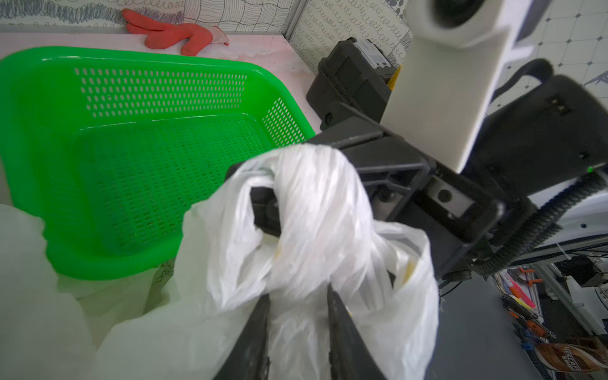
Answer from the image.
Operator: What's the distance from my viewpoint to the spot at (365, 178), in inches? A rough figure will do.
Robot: About 3 in from the camera.
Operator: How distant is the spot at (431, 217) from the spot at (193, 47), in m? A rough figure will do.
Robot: Around 0.56 m, point to point.
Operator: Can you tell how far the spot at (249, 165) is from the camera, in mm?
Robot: About 75 mm from the camera.
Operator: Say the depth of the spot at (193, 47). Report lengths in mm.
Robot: Its depth is about 475 mm.
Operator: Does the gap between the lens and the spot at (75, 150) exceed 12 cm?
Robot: yep
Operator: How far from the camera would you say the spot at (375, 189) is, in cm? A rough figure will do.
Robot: About 10 cm.
